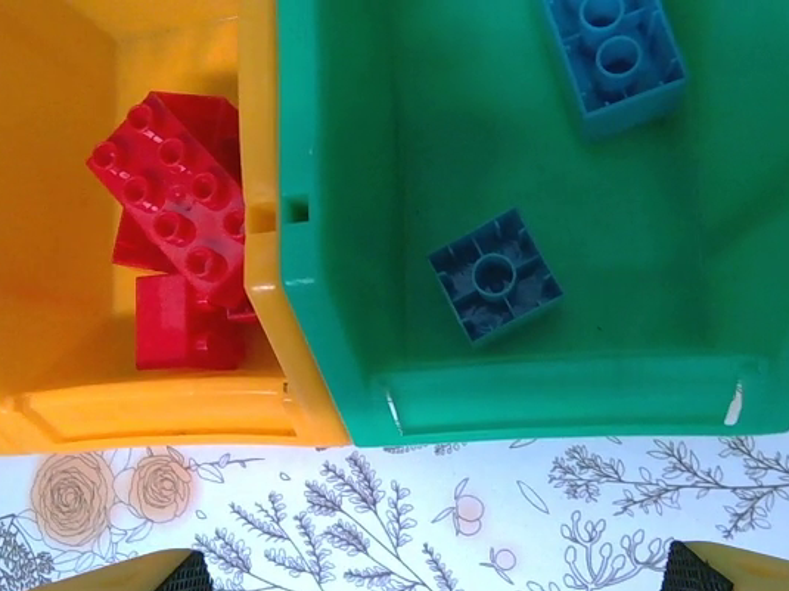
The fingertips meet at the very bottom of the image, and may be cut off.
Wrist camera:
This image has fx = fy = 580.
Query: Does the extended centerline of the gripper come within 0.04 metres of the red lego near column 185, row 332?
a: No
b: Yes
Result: a
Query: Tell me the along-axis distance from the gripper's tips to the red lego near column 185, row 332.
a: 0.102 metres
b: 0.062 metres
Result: a
